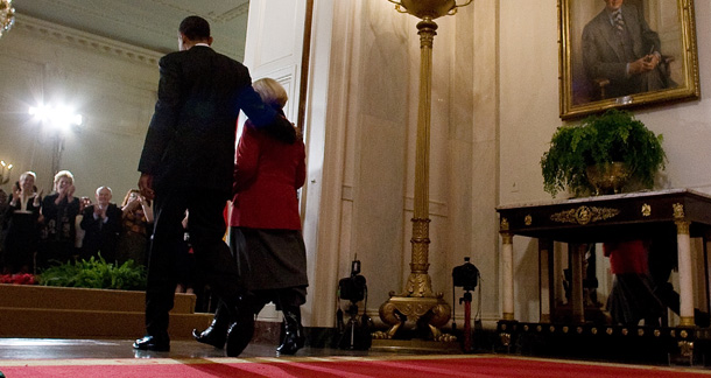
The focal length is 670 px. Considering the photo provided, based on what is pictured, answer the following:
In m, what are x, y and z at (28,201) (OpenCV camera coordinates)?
(-3.12, 0.12, 6.37)

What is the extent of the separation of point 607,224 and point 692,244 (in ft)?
1.73

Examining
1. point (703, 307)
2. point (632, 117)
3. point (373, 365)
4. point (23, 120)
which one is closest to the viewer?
point (373, 365)

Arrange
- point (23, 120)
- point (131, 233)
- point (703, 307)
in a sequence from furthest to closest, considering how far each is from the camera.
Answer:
point (23, 120), point (131, 233), point (703, 307)

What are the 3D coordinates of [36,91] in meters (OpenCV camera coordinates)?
(-5.19, -1.58, 10.86)

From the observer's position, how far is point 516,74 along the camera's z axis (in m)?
5.04

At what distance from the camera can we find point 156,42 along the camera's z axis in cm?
1182

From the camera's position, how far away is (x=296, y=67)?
15.4ft

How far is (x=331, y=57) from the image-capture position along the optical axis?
178 inches

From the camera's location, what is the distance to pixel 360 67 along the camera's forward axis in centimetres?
462

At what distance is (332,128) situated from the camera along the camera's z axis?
4402mm

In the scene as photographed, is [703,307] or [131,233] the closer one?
[703,307]

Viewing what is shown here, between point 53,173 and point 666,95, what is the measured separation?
31.4 ft

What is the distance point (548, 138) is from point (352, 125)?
1425 millimetres

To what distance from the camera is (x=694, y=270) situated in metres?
3.61

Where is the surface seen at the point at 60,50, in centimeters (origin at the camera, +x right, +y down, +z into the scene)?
(-496, -232, 1120)

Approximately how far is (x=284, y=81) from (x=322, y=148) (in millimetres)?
707

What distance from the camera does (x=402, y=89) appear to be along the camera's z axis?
4.86 metres

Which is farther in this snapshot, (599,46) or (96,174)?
(96,174)

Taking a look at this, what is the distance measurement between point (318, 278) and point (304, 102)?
1.23 m

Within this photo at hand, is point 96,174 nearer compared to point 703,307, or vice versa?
point 703,307

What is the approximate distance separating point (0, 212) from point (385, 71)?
447cm

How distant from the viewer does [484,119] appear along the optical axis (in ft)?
16.8
